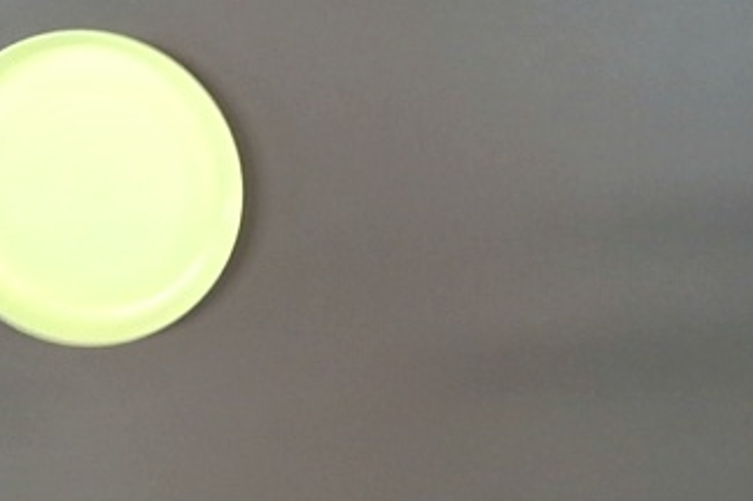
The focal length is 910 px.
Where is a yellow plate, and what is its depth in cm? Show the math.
Pixel: (85, 173)
Endpoints: (83, 31), (83, 343)
Size in the image = 343 - 31 = 312 px
Physical size ≈ 18.5 cm
Depth = focal length * physical size / size in the image = 910 * 18.5 / 312 = 54.0 cm
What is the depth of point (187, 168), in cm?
53.5
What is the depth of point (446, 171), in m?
0.538
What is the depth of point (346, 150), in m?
0.537
